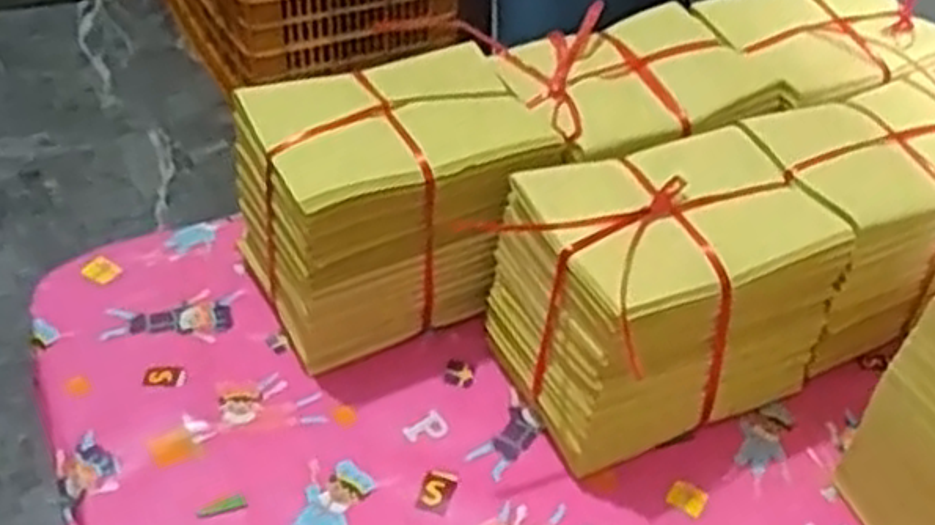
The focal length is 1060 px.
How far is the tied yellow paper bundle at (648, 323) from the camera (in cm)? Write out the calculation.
Endpoints: (498, 358), (846, 220)
Actual span ~ 22.2 cm
Span in the image = sqrt((846 - 498)**2 + (358 - 220)**2) = 374 px
Depth = focal length * actual span / span in the image = 1060 * 22.2 / 374 = 62.9 cm
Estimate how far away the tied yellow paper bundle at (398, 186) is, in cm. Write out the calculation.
Endpoints: (236, 150), (565, 150)
Actual span ~ 20.5 cm
Span in the image = 565 - 236 = 329 px
Depth = focal length * actual span / span in the image = 1060 * 20.5 / 329 = 66.0 cm
